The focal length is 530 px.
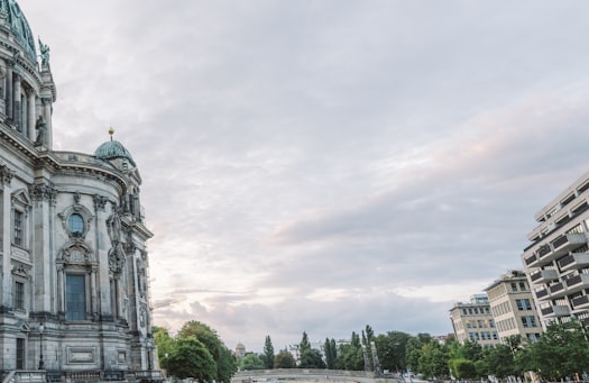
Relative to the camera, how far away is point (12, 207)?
44127 mm

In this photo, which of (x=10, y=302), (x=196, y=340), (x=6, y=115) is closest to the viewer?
(x=10, y=302)

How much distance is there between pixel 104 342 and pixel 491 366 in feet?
160

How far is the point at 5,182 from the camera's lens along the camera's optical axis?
139 feet

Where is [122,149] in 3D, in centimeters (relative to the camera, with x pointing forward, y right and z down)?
(7455, -2444, -581)

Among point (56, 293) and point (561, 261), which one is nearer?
point (56, 293)

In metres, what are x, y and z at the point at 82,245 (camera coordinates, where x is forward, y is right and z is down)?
(48.91, -19.90, 5.09)

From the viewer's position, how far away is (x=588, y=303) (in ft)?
215

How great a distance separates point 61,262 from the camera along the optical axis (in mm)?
47485

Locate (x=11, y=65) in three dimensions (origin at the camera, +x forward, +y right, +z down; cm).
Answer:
(5421, -2927, -1292)

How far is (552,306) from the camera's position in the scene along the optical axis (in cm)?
7900

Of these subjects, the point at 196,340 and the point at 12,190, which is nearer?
the point at 12,190

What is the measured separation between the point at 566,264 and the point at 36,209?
67.1 metres

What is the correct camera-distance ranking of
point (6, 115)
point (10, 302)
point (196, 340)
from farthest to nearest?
point (196, 340), point (6, 115), point (10, 302)

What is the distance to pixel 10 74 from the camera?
54156 mm

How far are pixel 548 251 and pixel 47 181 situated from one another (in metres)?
68.5

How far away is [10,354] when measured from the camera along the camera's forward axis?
127 ft

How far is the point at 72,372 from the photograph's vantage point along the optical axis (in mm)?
43309

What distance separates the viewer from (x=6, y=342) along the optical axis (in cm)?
3858

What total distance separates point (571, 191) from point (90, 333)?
67.1 m

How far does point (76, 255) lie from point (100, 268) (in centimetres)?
247

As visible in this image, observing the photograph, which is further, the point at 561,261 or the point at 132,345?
the point at 561,261

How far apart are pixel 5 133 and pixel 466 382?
68.2 metres
